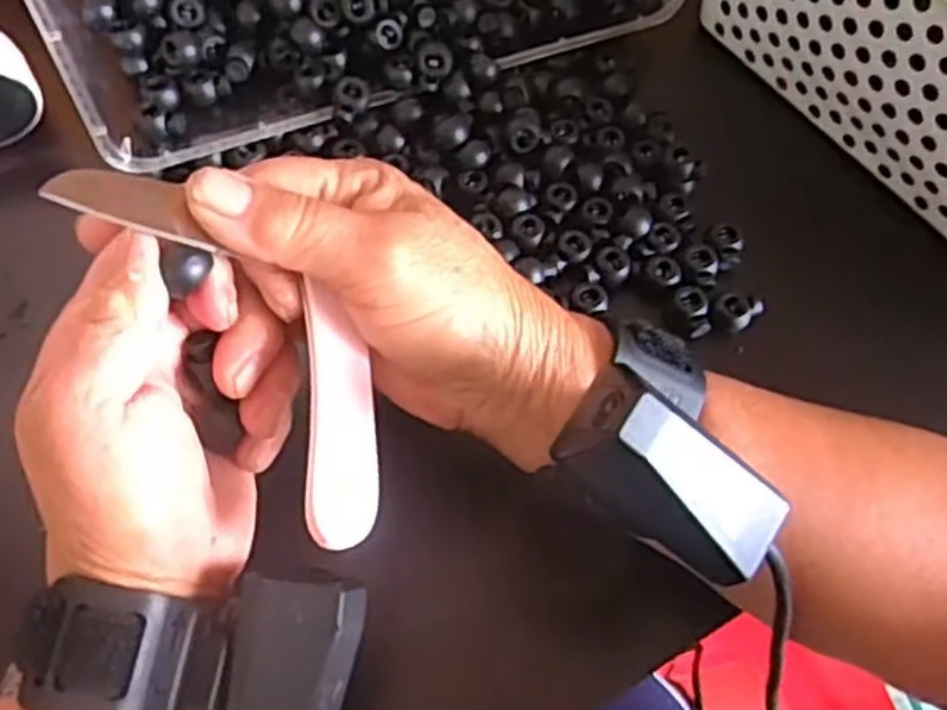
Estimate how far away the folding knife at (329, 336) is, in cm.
25.9
